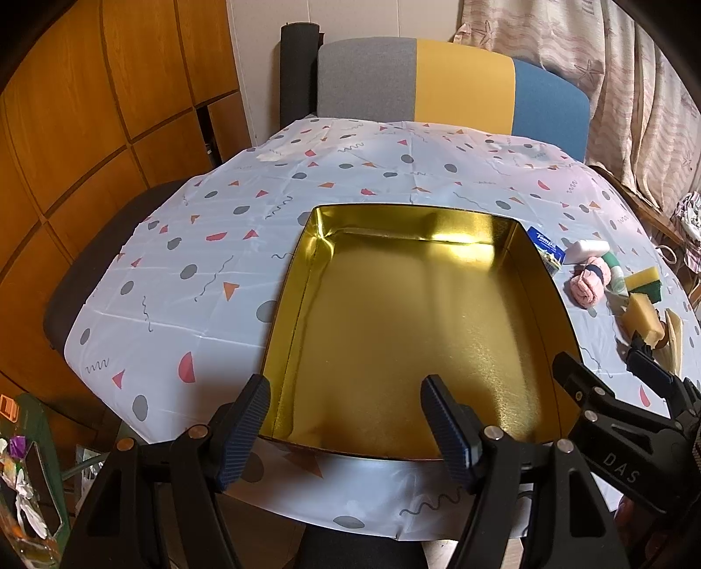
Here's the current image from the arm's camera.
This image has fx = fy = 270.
nearer item, pixel (239, 311) vs pixel (420, 467): pixel (420, 467)
pixel (420, 467) → pixel (263, 465) length: 13.3 cm
camera depth of pixel (243, 85): 100.2 cm
shallower of pixel (190, 270) and pixel (313, 111): pixel (190, 270)
pixel (263, 465) z distance from camera: 19.6 cm
distance camera to pixel (481, 430): 7.4 cm
